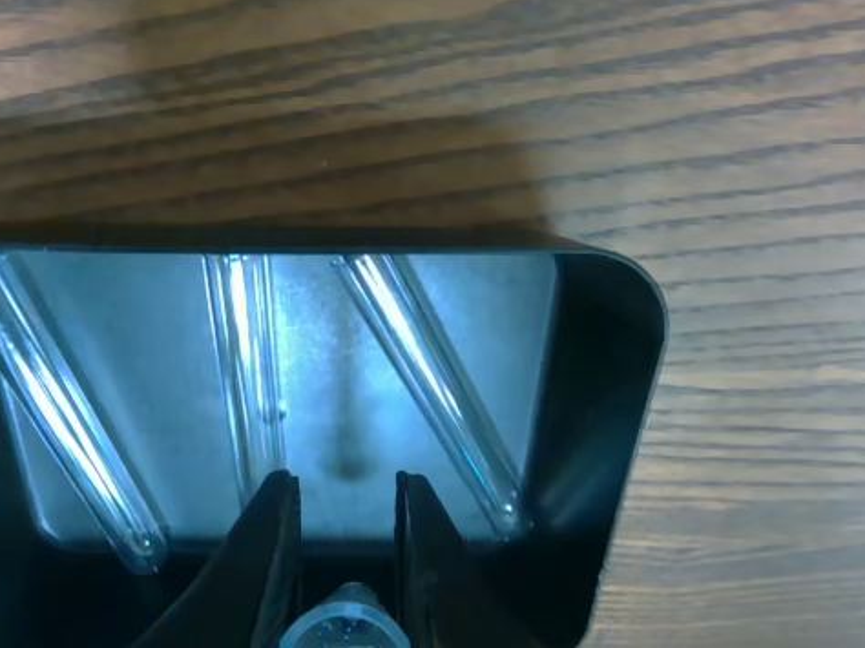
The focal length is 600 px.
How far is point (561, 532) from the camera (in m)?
0.178
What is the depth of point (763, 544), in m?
0.212
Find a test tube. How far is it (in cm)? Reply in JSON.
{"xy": [376, 274], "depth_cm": 16.6}
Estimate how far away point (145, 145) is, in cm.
15.1
